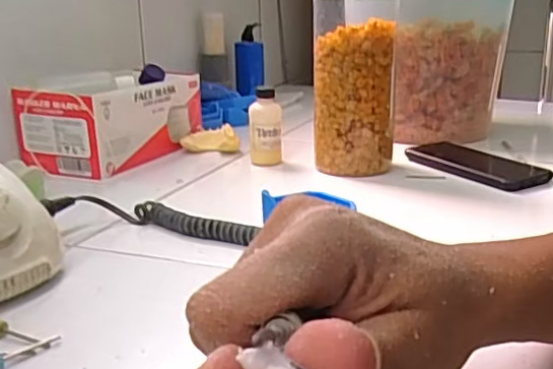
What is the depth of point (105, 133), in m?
0.667
